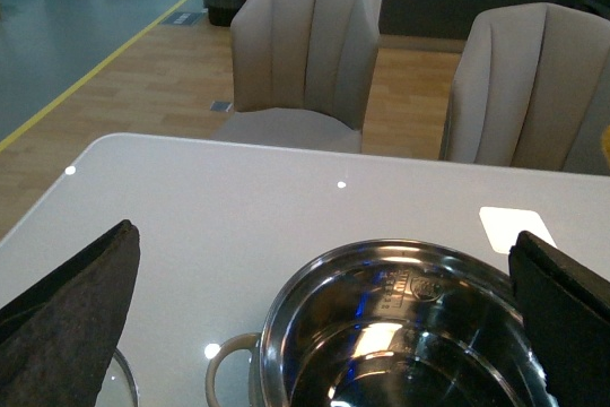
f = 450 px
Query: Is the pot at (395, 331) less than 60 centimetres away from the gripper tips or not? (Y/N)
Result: Y.
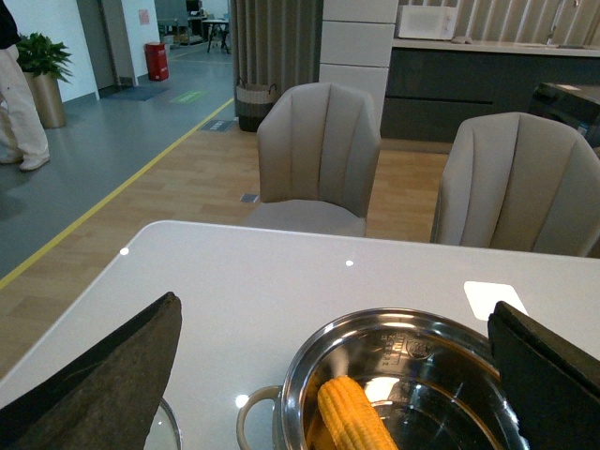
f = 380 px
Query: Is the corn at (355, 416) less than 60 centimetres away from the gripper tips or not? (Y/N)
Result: Y.
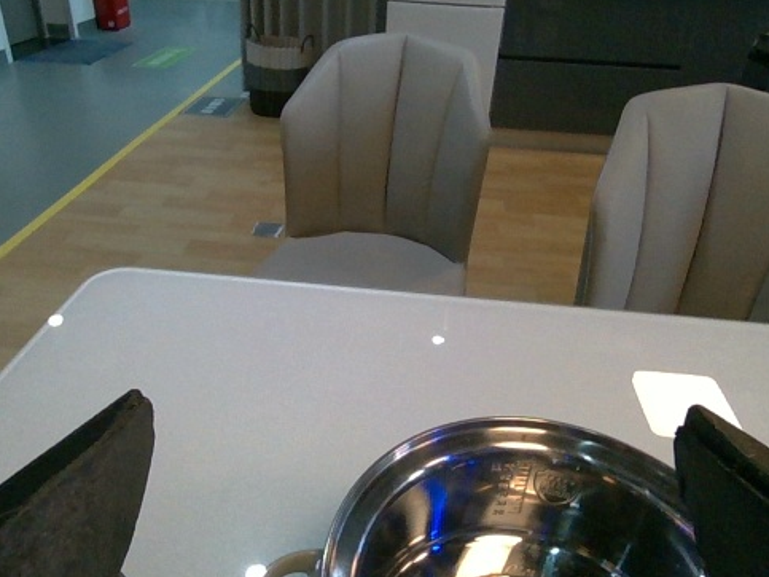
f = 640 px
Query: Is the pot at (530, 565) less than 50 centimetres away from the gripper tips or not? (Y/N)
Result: Y.
